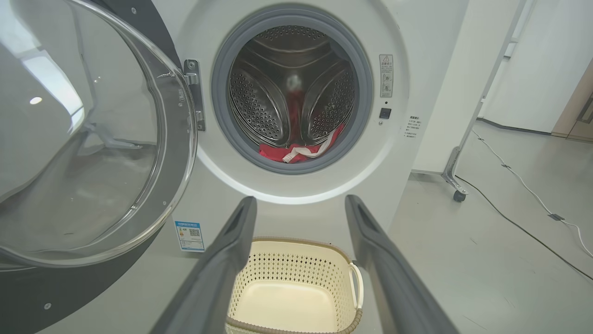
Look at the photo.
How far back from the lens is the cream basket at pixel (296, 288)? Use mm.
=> 572
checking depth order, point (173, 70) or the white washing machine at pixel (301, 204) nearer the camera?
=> point (173, 70)
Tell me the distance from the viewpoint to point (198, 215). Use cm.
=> 56.7
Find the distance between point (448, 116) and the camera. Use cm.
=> 106.8
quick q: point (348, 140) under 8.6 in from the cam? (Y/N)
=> N
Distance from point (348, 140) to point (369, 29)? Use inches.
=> 8.0
